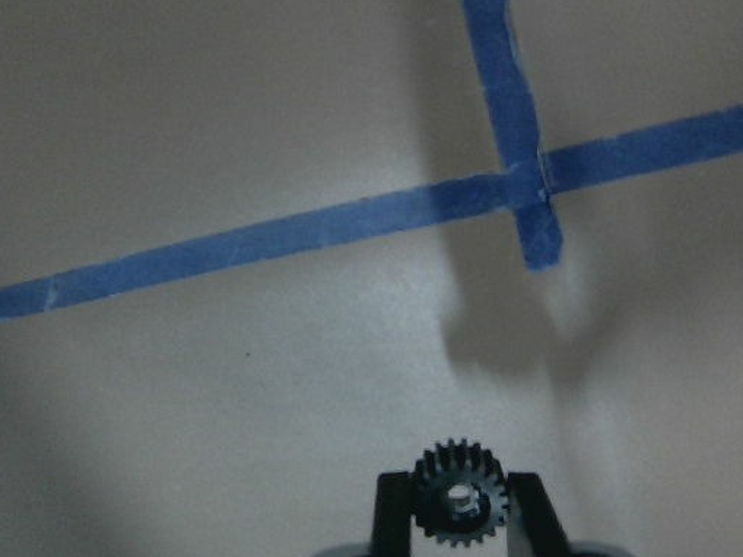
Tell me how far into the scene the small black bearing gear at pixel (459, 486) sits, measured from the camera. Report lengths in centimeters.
approx. 15.0 centimeters
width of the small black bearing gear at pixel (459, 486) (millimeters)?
approx. 20 millimeters
